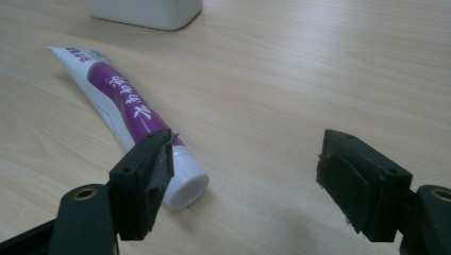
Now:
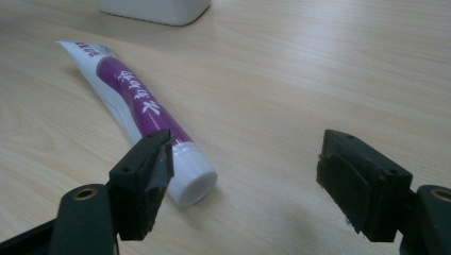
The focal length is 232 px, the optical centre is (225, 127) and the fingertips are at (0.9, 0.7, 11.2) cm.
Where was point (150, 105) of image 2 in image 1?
[141, 109]
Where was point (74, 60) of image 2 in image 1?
[66, 65]
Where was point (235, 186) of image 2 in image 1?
[227, 188]
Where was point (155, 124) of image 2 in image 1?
[147, 129]
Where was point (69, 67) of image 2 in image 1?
[60, 72]
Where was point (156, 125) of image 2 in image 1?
[148, 130]
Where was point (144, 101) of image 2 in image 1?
[135, 106]
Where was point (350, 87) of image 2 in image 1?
[339, 90]
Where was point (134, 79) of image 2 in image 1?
[125, 84]
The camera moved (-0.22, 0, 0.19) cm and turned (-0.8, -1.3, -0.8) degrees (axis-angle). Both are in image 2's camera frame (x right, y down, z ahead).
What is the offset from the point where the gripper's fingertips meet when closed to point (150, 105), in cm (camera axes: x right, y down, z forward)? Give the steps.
Same point in image 1: (141, 109)
Lens distortion: small
Corrected for the turn = (141, 109) rotated by (0.8, 1.3, 0.8) degrees = (147, 105)
Shift in x = 147 - 150 = -3 px, too small to triangulate
Estimated depth ≈ 14.0 cm
Right of the camera = (x - centre x) * depth / focal length = (150 - 225) * 14.0 / 232 = -4.5 cm
Down from the camera = (y - centre y) * depth / focal length = (105 - 127) * 14.0 / 232 = -1.3 cm
Offset = (right, down, depth) - fingertips = (-4.5, -1.3, 14.0) - (0.9, 0.7, 11.2) = (-5.4, -2.0, 2.8) cm
Between the fingers? no
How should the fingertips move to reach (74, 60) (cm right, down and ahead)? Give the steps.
Same point in image 1: (66, 65)
Lens distortion: small
Corrected for the turn = (66, 65) rotated by (0.8, 1.3, 0.8) degrees = (74, 60)
Shift in x = 74 - 74 = 0 px, too small to triangulate
Estimated depth ≈ 18.8 cm
Right of the camera = (x - centre x) * depth / focal length = (74 - 225) * 18.8 / 232 = -12.2 cm
Down from the camera = (y - centre y) * depth / focal length = (60 - 127) * 18.8 / 232 = -5.4 cm
Offset = (right, down, depth) - fingertips = (-12.2, -5.4, 18.8) - (0.9, 0.7, 11.2) = (-13.1, -6.1, 7.6) cm
Between the fingers? no
